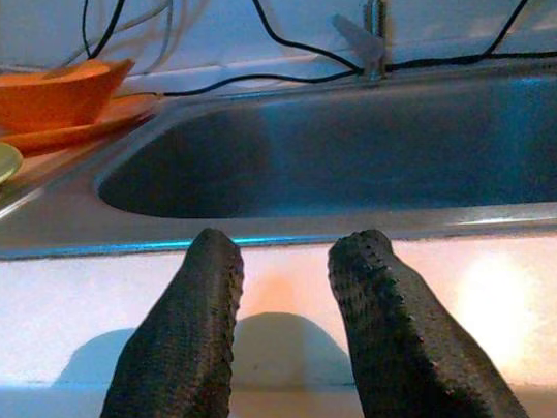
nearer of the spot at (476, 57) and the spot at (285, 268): The spot at (285, 268)
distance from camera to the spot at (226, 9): 54.5 cm
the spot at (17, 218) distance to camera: 20.6 cm
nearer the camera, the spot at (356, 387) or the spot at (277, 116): The spot at (356, 387)
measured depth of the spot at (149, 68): 58.6 cm
